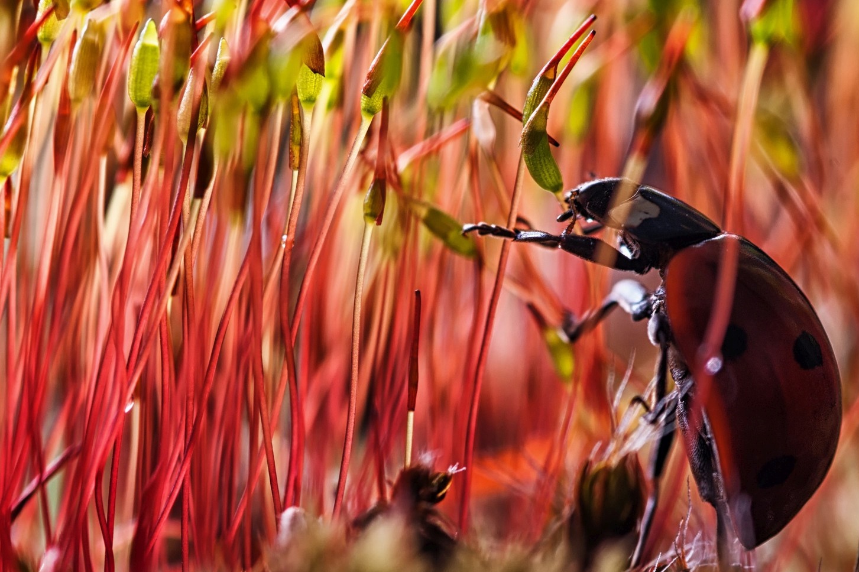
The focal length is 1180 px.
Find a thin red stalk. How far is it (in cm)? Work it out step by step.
Position in the image: (498, 287)
Edge pixels: (457, 532), (594, 15)
Apparent size = √((594 - 457)² + (532 - 15)²) = 535 px
Physical size ≈ 1.1 cm
Depth = focal length · physical size / apparent size = 1180 · 1.1 / 535 = 2.4 cm
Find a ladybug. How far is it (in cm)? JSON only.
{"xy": [752, 371], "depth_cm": 2.2}
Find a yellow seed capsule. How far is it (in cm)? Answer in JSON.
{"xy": [143, 67], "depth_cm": 2.2}
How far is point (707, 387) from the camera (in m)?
0.02
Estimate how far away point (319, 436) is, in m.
0.03
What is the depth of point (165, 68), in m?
0.02
